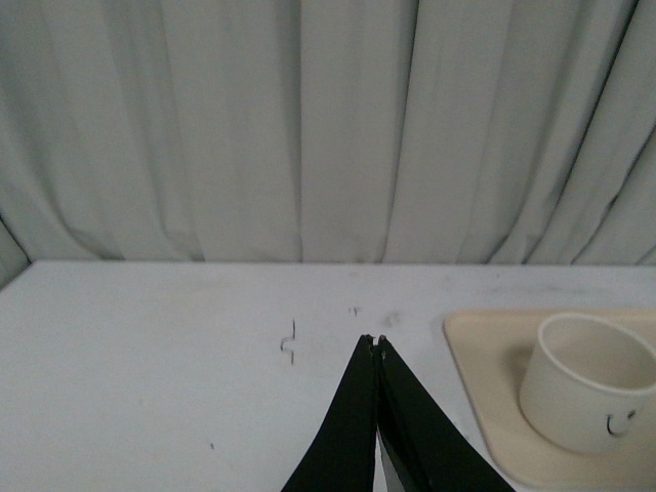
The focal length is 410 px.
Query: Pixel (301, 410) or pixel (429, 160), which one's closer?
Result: Pixel (301, 410) is nearer the lens.
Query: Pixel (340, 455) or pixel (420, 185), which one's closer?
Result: Pixel (340, 455) is nearer the lens.
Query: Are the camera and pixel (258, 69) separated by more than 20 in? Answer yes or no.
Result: No
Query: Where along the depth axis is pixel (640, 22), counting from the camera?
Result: That's 16.5 in.
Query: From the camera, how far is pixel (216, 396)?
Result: Depth: 15.6 in.
